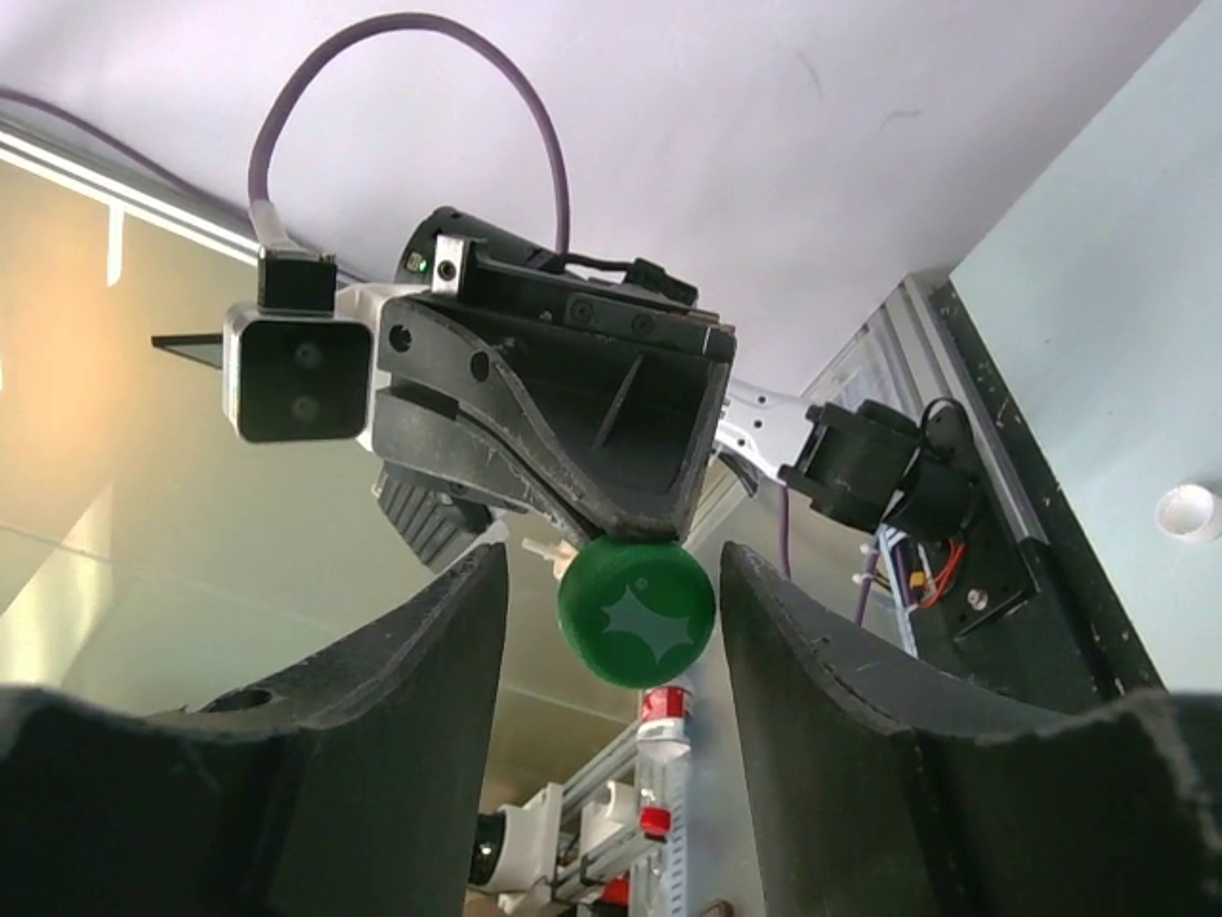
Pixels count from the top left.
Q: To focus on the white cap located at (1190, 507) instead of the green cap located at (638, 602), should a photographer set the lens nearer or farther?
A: farther
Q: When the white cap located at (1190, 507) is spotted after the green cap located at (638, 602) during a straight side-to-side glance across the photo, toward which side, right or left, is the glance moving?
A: right
